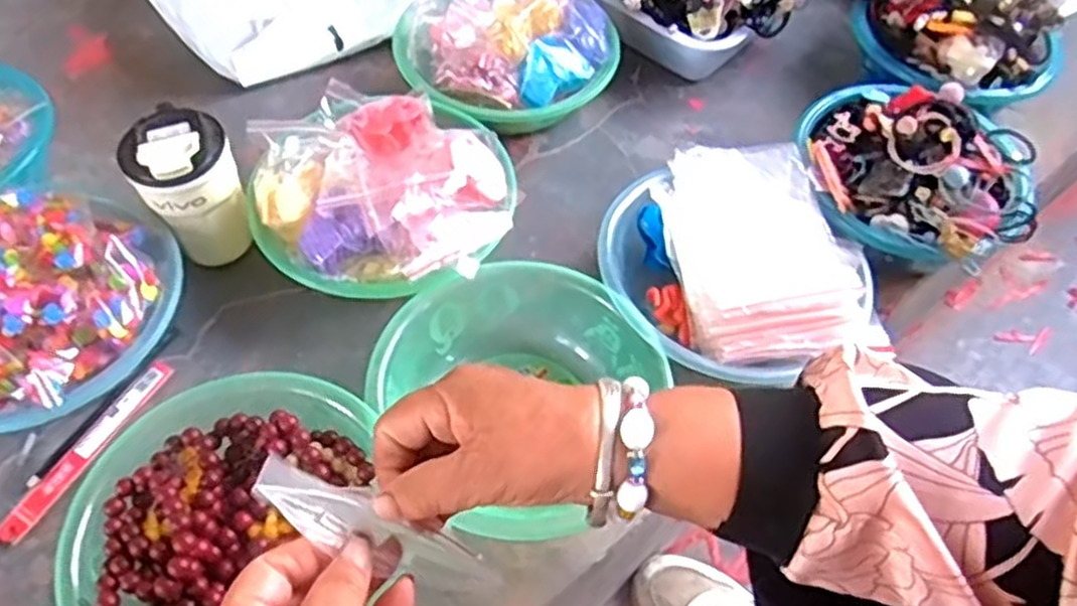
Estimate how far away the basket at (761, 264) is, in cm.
73.4
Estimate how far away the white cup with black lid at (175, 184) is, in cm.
72.2
